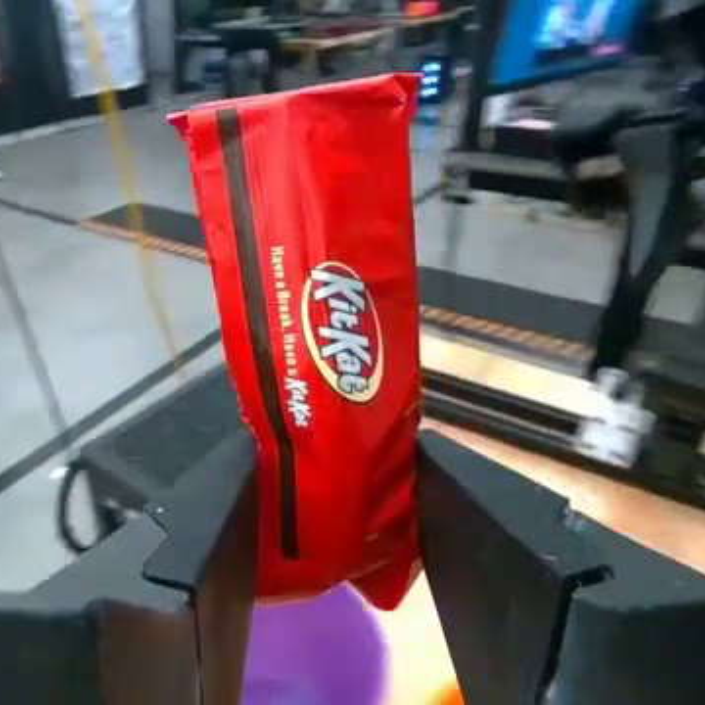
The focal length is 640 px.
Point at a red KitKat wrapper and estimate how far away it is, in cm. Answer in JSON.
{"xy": [300, 167], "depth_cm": 8.4}
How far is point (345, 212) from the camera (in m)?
0.085
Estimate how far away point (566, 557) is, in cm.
6.4
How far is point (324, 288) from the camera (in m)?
0.087
